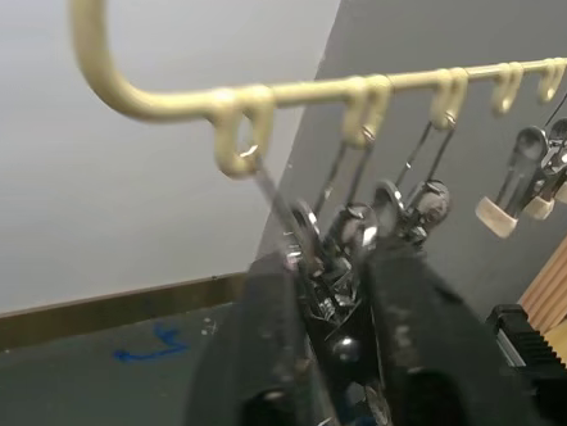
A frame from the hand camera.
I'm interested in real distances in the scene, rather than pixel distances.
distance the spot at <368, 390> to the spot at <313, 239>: 3.4 cm
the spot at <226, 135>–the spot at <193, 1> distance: 73.4 cm
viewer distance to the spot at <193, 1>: 75.6 cm
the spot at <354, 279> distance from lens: 9.9 cm
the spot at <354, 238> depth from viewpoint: 11.0 cm
